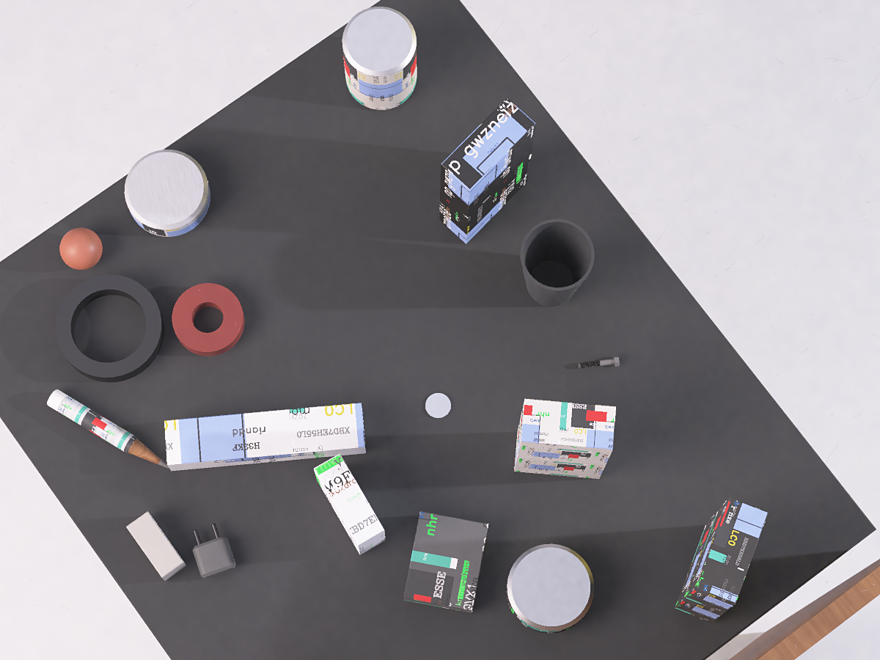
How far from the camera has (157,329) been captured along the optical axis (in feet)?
7.239

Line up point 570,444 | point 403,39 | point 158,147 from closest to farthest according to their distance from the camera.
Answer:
point 570,444
point 403,39
point 158,147

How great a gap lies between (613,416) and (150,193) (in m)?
0.537

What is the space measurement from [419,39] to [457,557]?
551 millimetres

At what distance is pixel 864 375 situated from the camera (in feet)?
10.312

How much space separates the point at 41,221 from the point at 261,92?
0.983 metres

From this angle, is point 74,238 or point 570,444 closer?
point 570,444

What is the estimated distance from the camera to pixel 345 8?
326.6 centimetres

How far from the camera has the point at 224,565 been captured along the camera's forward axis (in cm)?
215.8

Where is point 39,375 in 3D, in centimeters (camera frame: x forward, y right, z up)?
(221.9, -40.4, -4.6)

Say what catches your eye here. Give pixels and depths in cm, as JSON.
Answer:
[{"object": "box", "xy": [265, 436], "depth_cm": 216.9}, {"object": "coin", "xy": [438, 405], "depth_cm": 221.3}]

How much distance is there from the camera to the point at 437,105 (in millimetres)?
2288

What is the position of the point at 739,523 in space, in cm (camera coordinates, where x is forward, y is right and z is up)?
(201.1, 27.4, -17.7)

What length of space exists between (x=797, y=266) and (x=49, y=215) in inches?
42.75

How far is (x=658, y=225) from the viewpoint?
3.192m

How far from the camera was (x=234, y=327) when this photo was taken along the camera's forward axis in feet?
7.259

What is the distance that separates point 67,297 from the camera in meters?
2.213

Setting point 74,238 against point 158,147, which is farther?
point 158,147
